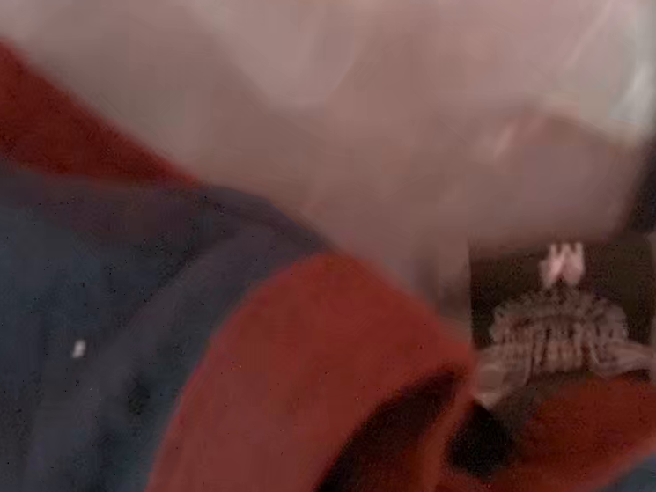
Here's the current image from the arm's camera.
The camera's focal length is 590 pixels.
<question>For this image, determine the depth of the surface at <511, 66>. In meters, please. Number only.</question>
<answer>0.092</answer>
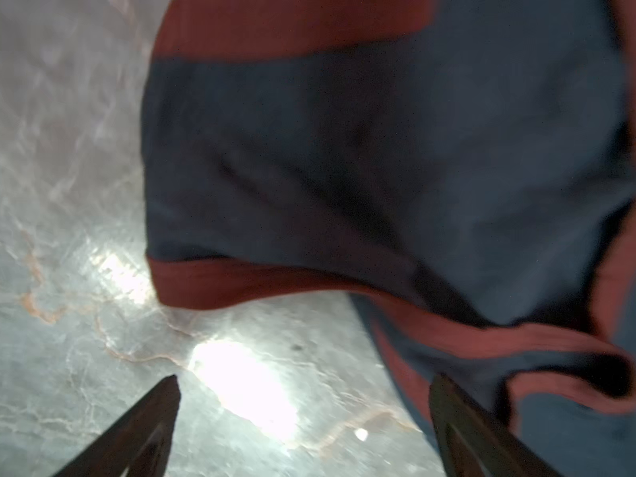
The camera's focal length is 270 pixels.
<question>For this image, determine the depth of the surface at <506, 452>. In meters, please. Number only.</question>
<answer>0.064</answer>
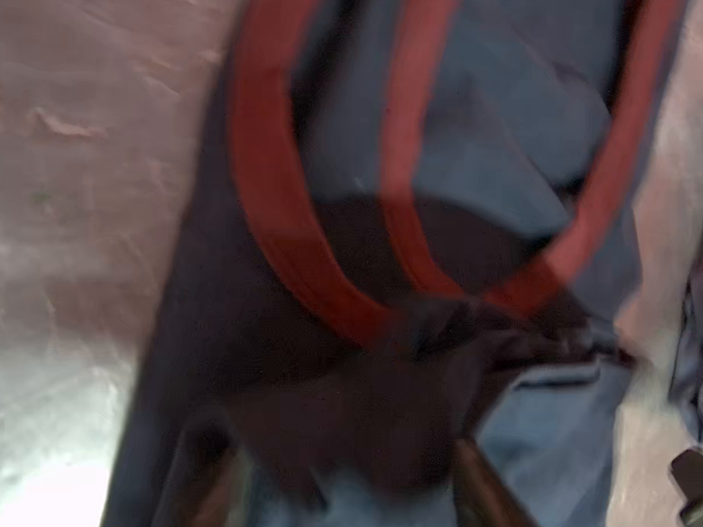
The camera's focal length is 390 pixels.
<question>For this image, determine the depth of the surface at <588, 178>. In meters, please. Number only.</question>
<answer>0.197</answer>
